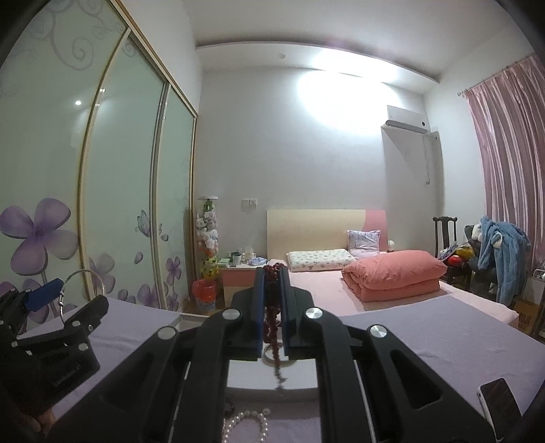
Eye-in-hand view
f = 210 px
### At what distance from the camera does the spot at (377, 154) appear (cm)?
235.3 cm

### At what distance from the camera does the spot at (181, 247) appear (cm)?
201.5 cm

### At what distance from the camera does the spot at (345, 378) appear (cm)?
4.6 cm

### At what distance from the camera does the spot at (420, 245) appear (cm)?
236.9 cm

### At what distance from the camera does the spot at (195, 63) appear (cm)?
190.4 cm

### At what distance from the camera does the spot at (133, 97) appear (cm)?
100.9 cm

